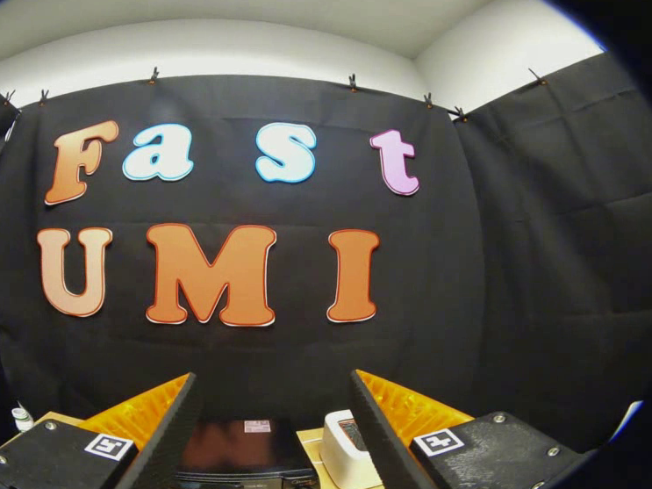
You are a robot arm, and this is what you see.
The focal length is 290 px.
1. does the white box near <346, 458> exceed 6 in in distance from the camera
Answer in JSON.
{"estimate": true}
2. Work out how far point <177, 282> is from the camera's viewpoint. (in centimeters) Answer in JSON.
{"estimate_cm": 65.7}
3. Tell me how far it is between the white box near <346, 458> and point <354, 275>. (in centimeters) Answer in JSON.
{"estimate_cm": 54.7}
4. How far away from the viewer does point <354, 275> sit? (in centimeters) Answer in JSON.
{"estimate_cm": 80.8}
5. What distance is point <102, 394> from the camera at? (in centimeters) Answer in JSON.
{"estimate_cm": 53.3}
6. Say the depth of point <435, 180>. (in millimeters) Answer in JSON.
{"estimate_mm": 983}
